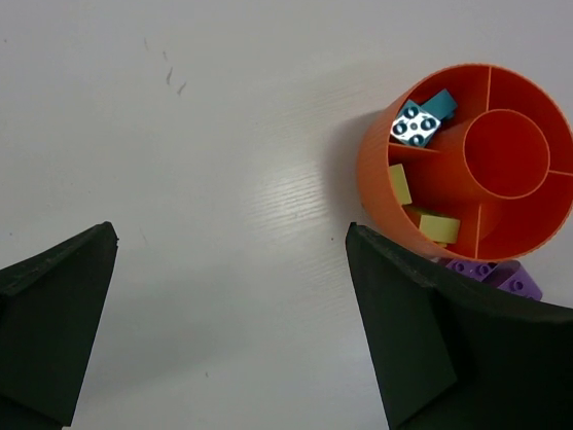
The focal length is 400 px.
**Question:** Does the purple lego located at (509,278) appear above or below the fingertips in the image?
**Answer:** below

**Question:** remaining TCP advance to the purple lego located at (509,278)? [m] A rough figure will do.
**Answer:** ~0.07 metres

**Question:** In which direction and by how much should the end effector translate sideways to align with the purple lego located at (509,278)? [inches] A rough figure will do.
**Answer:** 9 inches right

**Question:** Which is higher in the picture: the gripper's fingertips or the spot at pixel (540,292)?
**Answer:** the gripper's fingertips

